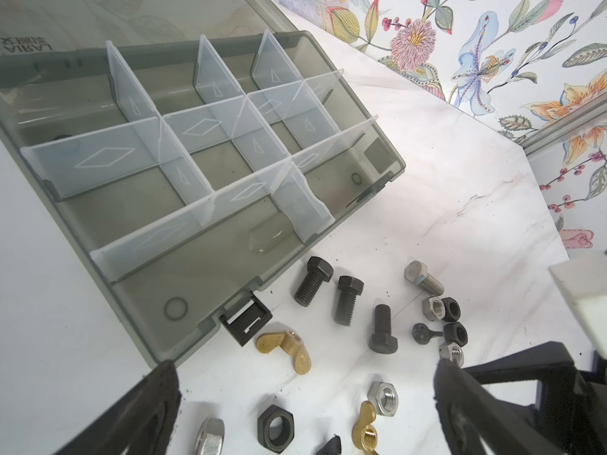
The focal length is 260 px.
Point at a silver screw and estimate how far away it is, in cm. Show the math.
Pixel: (423, 278)
Edges: (407, 266), (443, 291)
Apparent size = √((443 − 407)² + (291 − 266)²) = 44 px
Physical size ≈ 5.3 cm
Depth = focal length × physical size / apparent size = 260 × 5.3 / 44 = 31.3 cm
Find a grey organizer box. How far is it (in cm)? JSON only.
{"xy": [164, 274], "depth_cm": 19.3}
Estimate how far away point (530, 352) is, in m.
0.17
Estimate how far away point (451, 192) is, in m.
0.43
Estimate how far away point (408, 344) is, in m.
0.28
